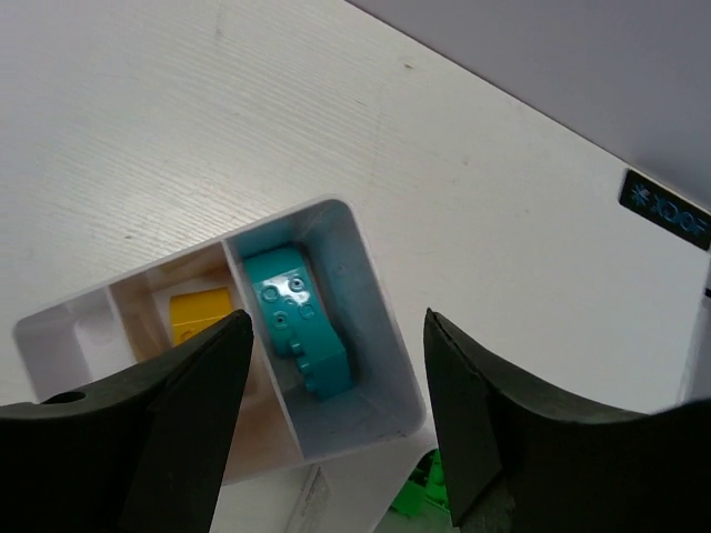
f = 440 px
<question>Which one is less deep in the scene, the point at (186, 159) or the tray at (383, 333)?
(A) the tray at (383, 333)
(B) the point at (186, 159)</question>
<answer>A</answer>
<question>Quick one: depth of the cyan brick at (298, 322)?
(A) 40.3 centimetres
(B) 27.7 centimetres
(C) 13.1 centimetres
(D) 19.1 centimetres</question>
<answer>D</answer>
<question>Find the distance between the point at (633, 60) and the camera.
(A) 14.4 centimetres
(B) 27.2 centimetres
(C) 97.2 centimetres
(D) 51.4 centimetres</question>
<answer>B</answer>
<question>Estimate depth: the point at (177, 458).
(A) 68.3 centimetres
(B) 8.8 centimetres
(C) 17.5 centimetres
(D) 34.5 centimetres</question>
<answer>B</answer>
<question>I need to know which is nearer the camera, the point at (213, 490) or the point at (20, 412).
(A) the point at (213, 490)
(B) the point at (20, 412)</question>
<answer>B</answer>
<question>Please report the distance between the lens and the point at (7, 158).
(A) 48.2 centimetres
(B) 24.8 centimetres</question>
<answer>B</answer>
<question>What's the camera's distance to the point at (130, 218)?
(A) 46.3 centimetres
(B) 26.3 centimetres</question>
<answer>B</answer>
